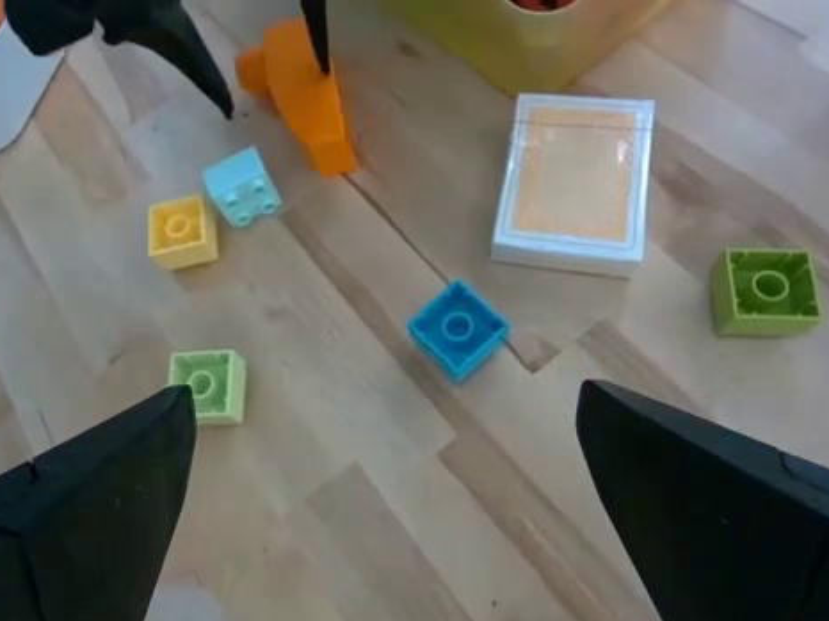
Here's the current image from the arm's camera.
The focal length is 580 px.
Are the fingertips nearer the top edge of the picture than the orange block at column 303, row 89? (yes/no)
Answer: No.
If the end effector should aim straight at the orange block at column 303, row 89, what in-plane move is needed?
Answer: Jog 0.034 m to the left and 0.060 m up.
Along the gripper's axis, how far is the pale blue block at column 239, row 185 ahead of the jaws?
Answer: 0.208 m more.
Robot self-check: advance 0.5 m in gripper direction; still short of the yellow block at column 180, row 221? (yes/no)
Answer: No
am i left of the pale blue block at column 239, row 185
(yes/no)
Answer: No
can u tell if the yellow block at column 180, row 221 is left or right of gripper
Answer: I'm going with left.
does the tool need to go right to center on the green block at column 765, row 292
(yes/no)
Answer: Yes
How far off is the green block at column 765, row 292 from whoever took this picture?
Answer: I'd say 0.242 m.
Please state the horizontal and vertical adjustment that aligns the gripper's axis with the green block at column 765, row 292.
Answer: In the end effector's frame, pointing the fingers straight at the green block at column 765, row 292 calls for a shift of 0.167 m to the right and 0.020 m down.
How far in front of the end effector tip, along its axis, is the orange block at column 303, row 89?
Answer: About 0.242 m along the axis.
